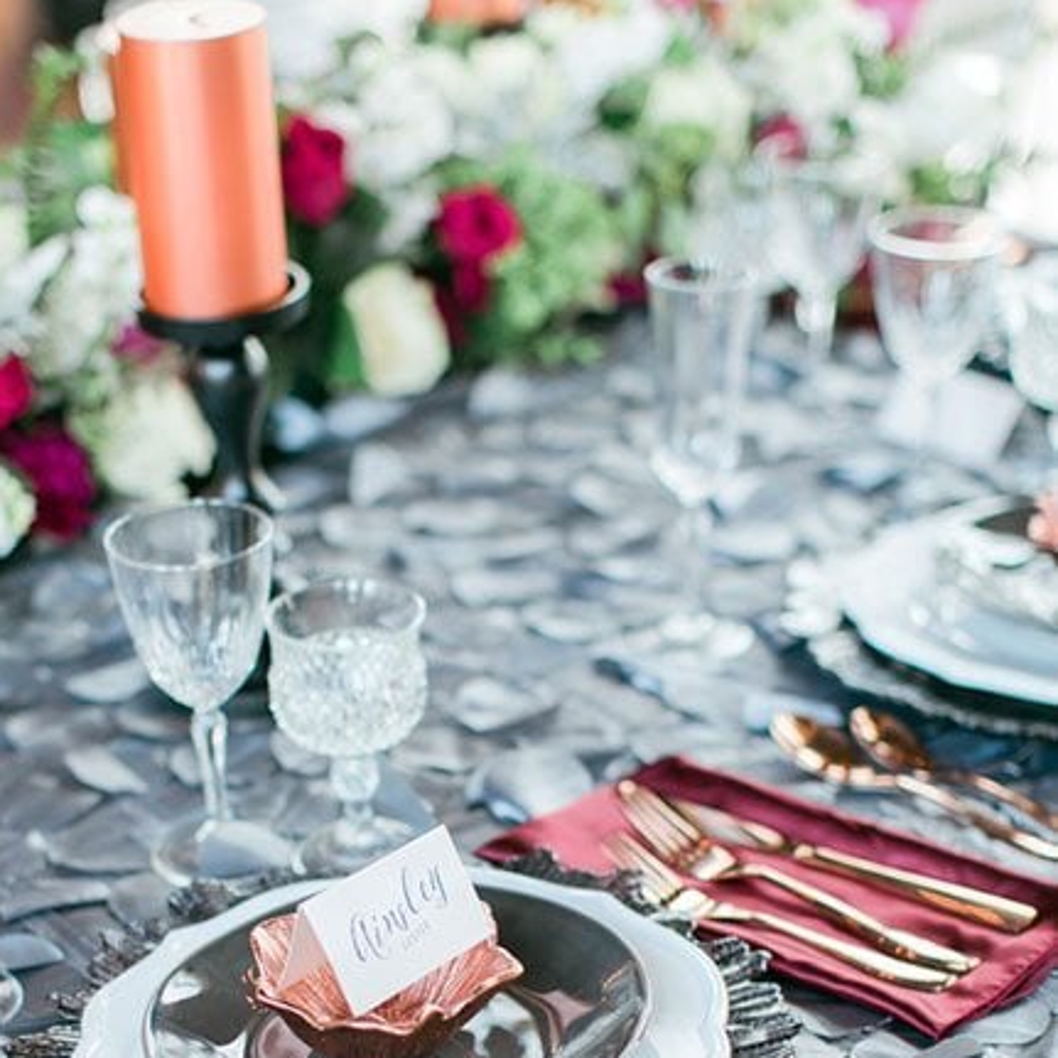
Operator: depth from camera for the rose gold fork near <735, 867>
Robot: around 5.1 feet
Operator: depth from camera for the rose gold pillar candle near <202, 155>
Robot: around 5.7 feet
Operator: depth from camera for pixel <546, 386>
Robot: around 7.3 feet
Operator: depth from camera for pixel <570, 921>
Robot: around 4.7 feet
Operator: depth from camera for pixel <676, 607>
Robot: around 6.2 feet
Operator: depth from camera for pixel <641, 170>
Robot: around 7.7 feet
Operator: Not the pixel distance, the real one: how far is pixel <676, 607> from pixel <570, 921>?
Robot: around 1.6 feet
Operator: I'm wondering how far the rose gold fork near <735, 867> is from the rose gold pillar candle near <202, 155>.
Robot: around 1.5 feet
